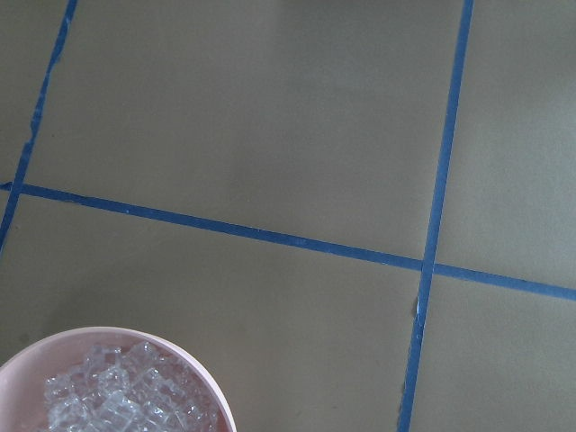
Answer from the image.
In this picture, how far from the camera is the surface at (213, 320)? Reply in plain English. Roughly 38.6 centimetres from the viewpoint.
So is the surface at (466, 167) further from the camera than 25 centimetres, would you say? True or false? true
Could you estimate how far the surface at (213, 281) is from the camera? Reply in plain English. That's 39.2 centimetres.
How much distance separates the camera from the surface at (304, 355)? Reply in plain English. Close to 38.1 centimetres.
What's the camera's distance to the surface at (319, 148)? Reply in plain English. Somewhere near 40.8 centimetres.
